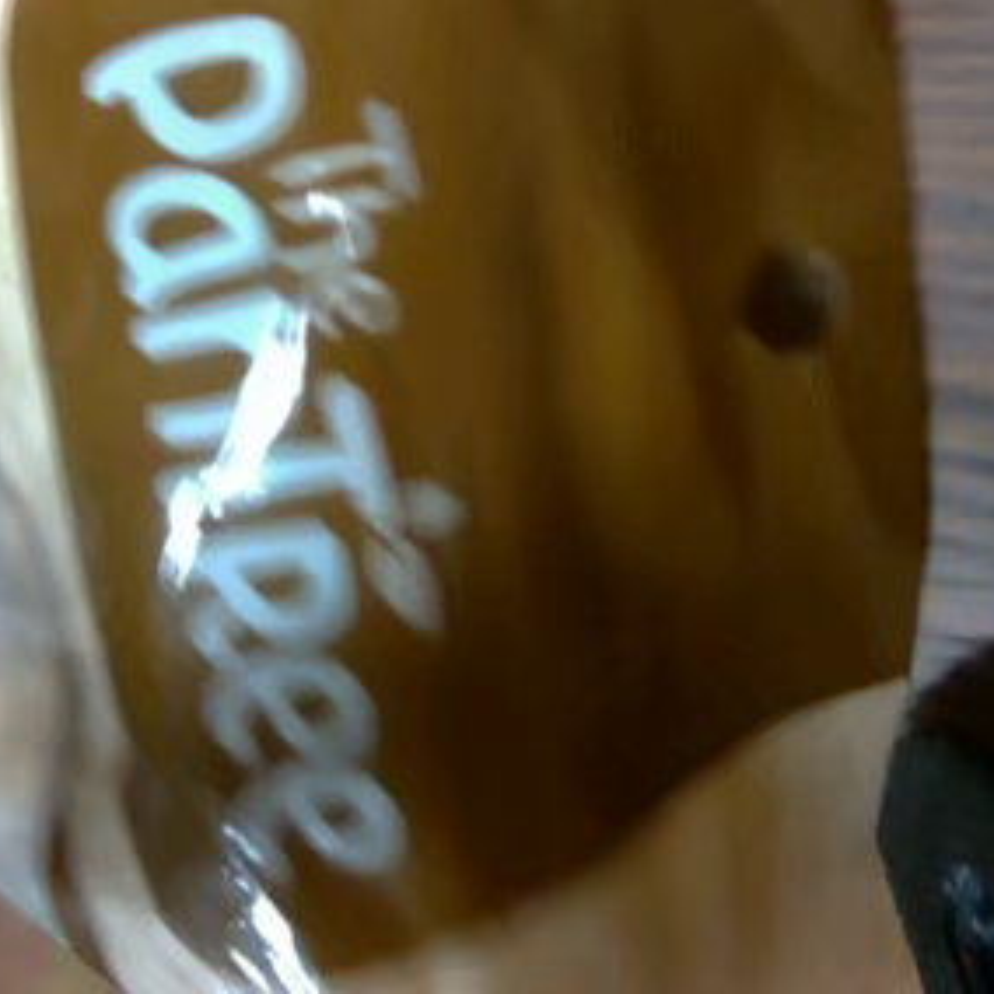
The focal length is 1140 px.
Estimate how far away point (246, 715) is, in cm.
10.5
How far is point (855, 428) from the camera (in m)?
0.09
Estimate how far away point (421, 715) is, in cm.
10.0
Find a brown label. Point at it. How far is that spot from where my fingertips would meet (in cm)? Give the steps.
Where the fingertips would meet: pixel (348, 776), depth ≈ 9.5 cm
Brown label: pixel (456, 64), depth ≈ 8.9 cm
Ahead = object depth − fingertip depth = 8.9 − 9.5 = -0.6 cm
Right of the fingertips ≈ 0.9 cm
Down from the fingertips ≈ -5.8 cm
Distance = √(ahead² + right² + down²) = √((-0.6)² + 0.9² + (-5.8)²) = 5.9 cm
